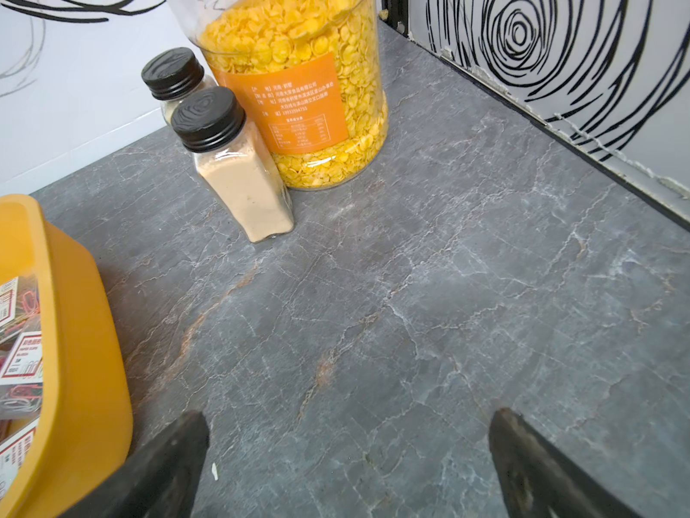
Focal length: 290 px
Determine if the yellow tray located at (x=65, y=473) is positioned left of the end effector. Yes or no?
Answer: Yes.
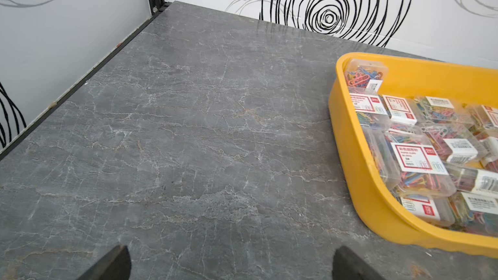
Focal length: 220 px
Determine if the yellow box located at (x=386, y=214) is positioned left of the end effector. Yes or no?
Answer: No.
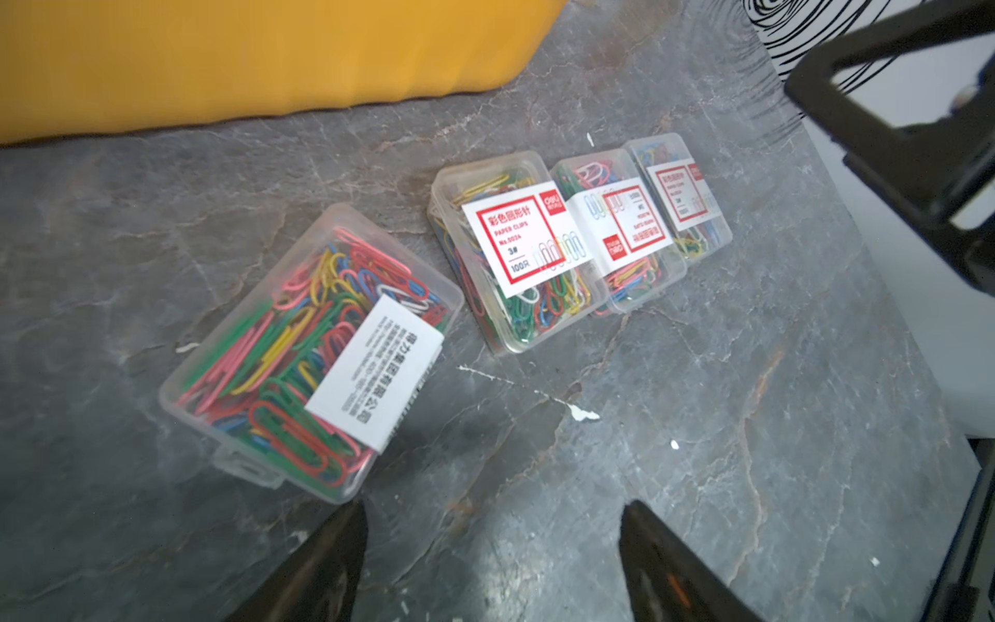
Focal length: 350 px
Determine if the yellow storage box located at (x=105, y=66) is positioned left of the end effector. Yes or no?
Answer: Yes.
